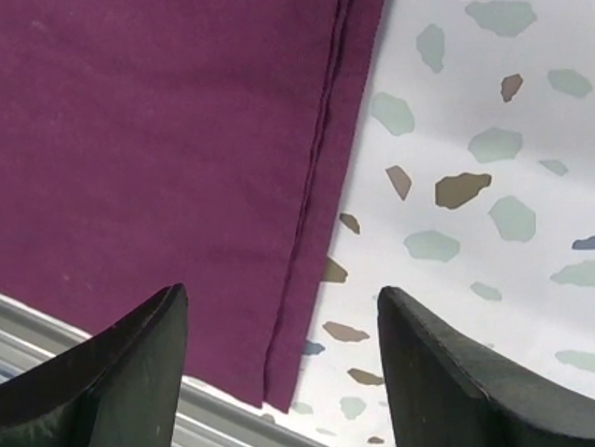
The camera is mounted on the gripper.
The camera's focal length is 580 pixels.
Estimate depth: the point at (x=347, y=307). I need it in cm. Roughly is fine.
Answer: 25
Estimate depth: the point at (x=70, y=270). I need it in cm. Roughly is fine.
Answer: 30
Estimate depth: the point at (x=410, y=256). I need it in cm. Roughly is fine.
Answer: 21
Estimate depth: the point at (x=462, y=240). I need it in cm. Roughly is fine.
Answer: 20
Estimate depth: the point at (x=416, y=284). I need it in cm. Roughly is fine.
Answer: 22
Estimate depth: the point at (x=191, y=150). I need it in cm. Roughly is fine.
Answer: 22
